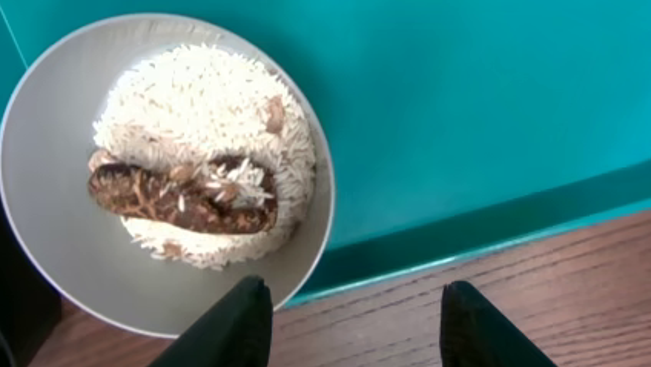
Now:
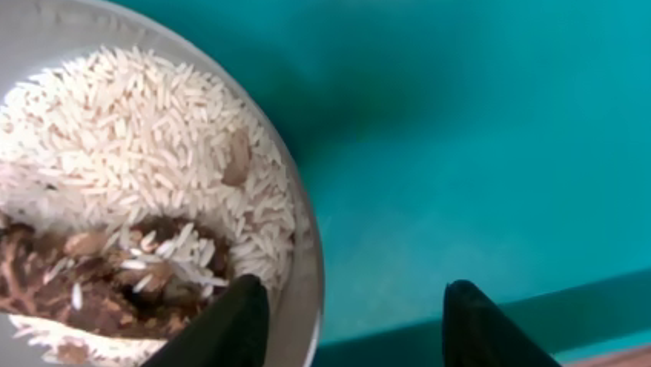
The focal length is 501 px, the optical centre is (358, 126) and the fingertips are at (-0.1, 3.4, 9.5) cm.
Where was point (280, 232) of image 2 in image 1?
[306, 164]
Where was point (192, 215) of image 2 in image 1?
[247, 154]
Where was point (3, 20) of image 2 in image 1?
[115, 34]
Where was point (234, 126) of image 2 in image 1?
[271, 94]
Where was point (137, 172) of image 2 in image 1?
[210, 127]
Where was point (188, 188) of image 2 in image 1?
[243, 136]
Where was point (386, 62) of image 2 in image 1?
[375, 46]
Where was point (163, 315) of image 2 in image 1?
[234, 215]
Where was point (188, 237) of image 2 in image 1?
[246, 167]
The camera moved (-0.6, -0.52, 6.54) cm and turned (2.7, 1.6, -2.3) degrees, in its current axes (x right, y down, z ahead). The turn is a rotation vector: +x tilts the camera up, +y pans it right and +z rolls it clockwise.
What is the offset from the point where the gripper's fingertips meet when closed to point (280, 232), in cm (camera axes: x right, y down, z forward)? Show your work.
Match in image 1: (306, 164)
Lens distortion: small
Without the rotation = (306, 164) rotated by (-2.7, -1.6, 2.3) degrees = (290, 186)
Parallax in y = 186 - 232 = -46 px
Pixels from centre = 186 - 126 = 60 px
Depth = (focal length * move down - pixels from centre * move ahead) / parallax = (501 * (-0.52) - 60 * 6.54) / (-46) = (-260.52 - 392.4) / (-46) = -652.92 / (-46) = 14.2 cm
Right of the camera = (x - centre x) * depth / focal length = (280 - 358) * 14.2 / 501 = -2.2 cm
Down from the camera = (y - centre y) * depth / focal length = (232 - 126) * 14.2 / 501 = 3.0 cm
From the fingertips = (right, down, depth) - fingertips = (-2.2, 3.0, 14.2) - (-0.1, 3.4, 9.5) = (-2.1, -0.4, 4.7) cm
Between the fingers? no
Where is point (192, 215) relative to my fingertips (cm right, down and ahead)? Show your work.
Match in image 1: (247, 154)
Lens distortion: small
Without the rotation = (247, 154) rotated by (-2.7, -1.6, 2.3) degrees = (230, 173)
Parallax in y = 173 - 215 = -42 px
Pixels from centre = 173 - 126 = 47 px
Depth = (focal length * move down - pixels from centre * move ahead) / parallax = (501 * (-0.52) - 47 * 6.54) / (-42) = (-260.52 - 307.38) / (-42) = -567.9 / (-42) = 13.5 cm
Right of the camera = (x - centre x) * depth / focal length = (192 - 358) * 13.5 / 501 = -4.5 cm
Down from the camera = (y - centre y) * depth / focal length = (215 - 126) * 13.5 / 501 = 2.4 cm
From the fingertips = (right, down, depth) - fingertips = (-4.5, 2.4, 13.5) - (-0.1, 3.4, 9.5) = (-4.4, -1.0, 4.0) cm
Between the fingers? no
